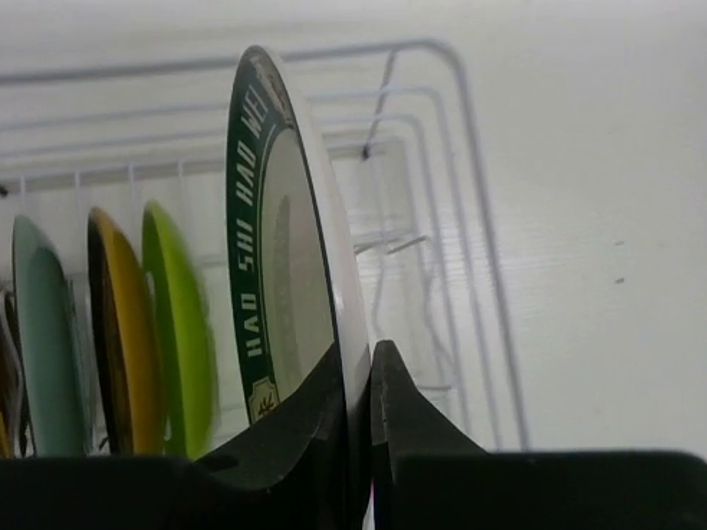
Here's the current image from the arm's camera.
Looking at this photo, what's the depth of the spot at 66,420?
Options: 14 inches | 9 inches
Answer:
9 inches
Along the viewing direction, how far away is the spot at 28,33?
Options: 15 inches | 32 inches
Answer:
15 inches
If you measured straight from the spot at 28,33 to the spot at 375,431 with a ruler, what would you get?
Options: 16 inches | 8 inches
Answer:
16 inches
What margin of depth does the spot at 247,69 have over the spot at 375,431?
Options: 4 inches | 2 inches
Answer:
4 inches
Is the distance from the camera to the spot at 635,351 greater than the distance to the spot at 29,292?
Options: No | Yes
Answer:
Yes
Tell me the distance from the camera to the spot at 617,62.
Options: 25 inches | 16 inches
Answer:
16 inches
